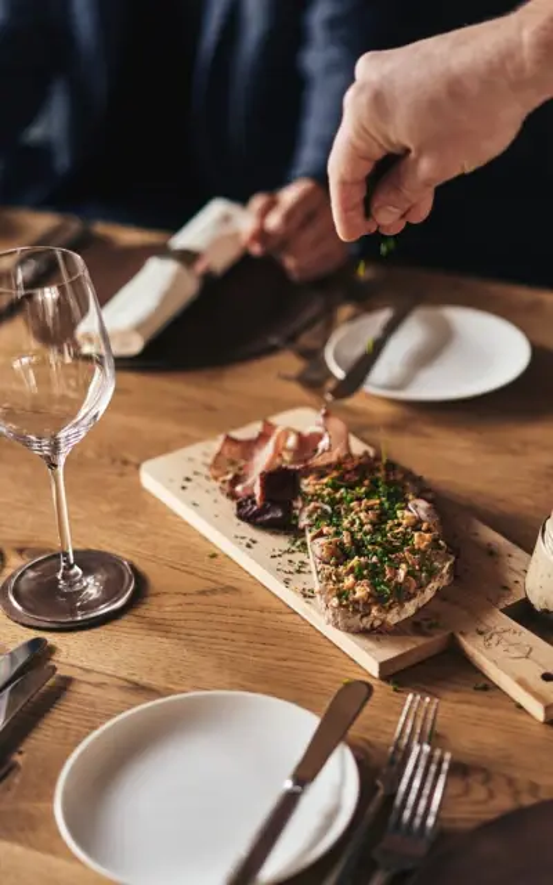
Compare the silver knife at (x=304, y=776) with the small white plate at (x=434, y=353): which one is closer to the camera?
silver knife
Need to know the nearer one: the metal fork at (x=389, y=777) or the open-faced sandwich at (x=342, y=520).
metal fork
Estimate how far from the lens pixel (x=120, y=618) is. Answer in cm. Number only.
104.8
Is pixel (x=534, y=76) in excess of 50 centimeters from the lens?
Yep.
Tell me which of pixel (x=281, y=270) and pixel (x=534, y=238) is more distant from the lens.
pixel (x=534, y=238)
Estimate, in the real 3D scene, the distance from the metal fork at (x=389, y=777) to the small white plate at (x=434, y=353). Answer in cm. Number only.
50.5
